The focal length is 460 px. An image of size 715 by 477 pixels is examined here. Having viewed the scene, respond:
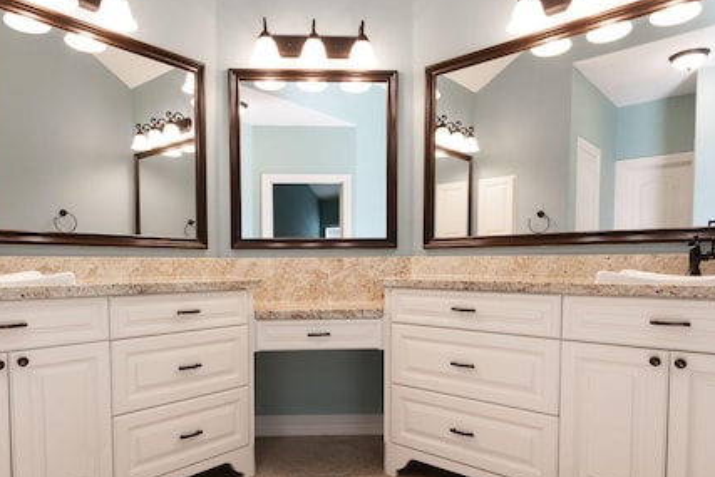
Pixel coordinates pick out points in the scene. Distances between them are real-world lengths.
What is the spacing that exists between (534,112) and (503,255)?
26.2 inches

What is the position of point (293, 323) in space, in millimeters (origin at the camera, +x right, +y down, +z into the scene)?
(-282, 377, 1963)

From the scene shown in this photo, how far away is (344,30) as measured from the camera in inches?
100

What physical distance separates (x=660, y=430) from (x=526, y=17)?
5.77ft

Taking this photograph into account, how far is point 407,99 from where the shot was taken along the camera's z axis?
258 cm

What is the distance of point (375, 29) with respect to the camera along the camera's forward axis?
2572mm

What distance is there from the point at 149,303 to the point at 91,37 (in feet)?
4.11

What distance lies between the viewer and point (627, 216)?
191 centimetres

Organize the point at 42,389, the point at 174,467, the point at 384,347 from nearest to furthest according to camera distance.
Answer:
the point at 42,389
the point at 174,467
the point at 384,347

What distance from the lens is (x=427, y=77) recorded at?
8.31 ft

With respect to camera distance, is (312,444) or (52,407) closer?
(52,407)

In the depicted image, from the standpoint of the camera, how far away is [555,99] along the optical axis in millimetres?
2171

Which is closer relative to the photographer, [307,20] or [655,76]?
[655,76]

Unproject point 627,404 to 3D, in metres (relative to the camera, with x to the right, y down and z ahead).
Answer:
(0.83, 0.52, 1.43)

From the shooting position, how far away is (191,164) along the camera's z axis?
2.33 m

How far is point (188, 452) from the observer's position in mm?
1685

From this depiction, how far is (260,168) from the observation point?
2.44 m

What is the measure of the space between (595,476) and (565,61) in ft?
5.55

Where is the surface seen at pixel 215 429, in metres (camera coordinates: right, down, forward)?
(-0.58, 0.78, 1.78)

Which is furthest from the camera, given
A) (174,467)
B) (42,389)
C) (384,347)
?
(384,347)

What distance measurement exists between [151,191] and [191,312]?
761mm

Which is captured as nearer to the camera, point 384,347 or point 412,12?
point 384,347

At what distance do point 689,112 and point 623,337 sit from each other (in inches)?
37.5
